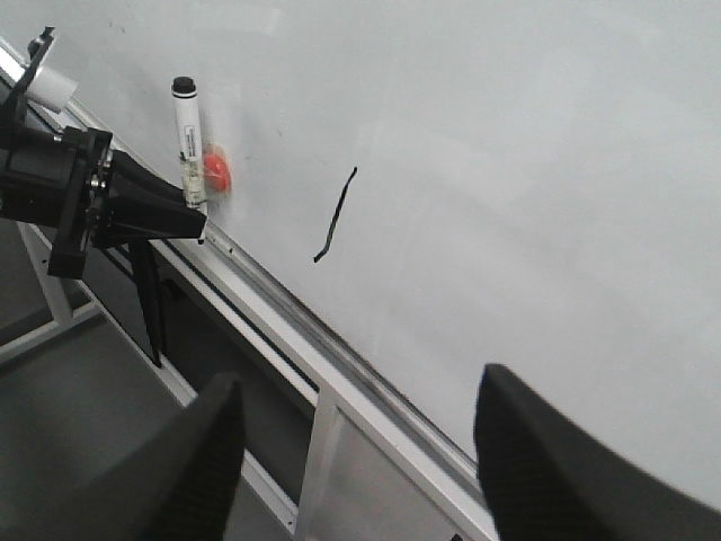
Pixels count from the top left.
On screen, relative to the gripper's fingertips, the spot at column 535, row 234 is higher.
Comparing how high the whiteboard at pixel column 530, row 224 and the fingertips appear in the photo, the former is higher.
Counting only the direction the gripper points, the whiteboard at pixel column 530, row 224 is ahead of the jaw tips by 12.2 centimetres.
